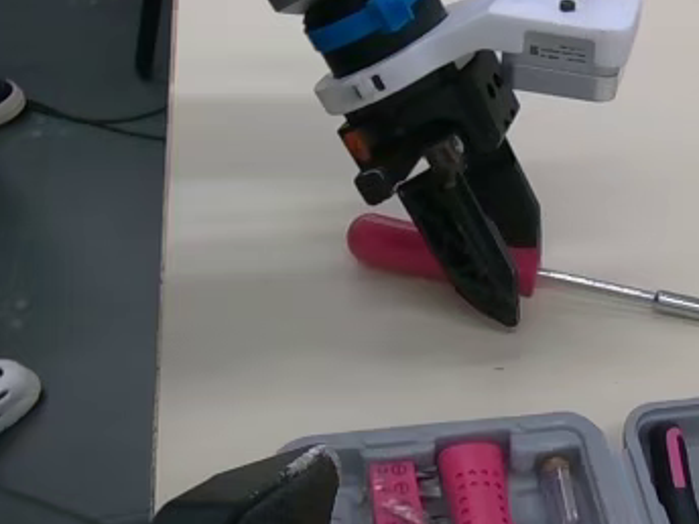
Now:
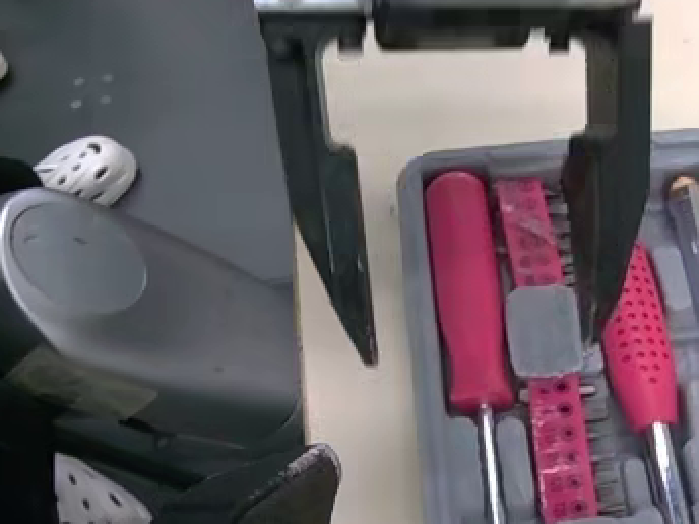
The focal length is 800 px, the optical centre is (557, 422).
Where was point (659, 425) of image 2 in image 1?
out of view
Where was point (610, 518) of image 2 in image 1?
out of view
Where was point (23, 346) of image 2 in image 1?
out of view
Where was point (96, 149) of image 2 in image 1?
out of view
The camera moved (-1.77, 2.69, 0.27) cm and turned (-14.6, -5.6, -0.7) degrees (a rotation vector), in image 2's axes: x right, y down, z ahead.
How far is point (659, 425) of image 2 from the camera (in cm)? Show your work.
In image 1: out of view, so can't triangulate
Depth ≈ 24.6 cm
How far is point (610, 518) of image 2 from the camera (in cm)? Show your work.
In image 1: out of view, so can't triangulate
Depth ≈ 23.4 cm
